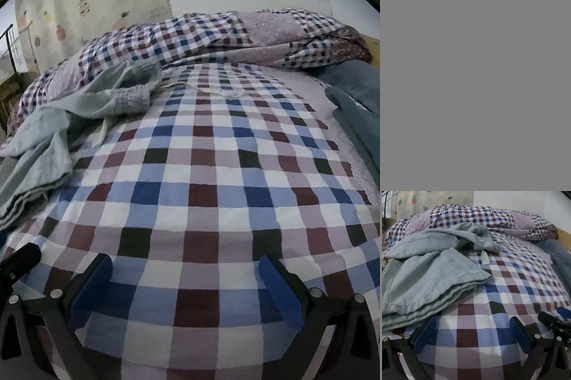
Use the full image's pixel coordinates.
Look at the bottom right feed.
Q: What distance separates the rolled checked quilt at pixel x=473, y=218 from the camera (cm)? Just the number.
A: 51
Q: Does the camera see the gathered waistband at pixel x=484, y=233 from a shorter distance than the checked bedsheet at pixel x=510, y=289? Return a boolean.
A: false
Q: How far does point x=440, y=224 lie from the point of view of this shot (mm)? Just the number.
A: 499
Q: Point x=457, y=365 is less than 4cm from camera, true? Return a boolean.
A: false
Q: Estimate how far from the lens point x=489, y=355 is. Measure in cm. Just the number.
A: 8
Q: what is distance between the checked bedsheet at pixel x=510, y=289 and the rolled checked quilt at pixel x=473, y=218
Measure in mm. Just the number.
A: 604
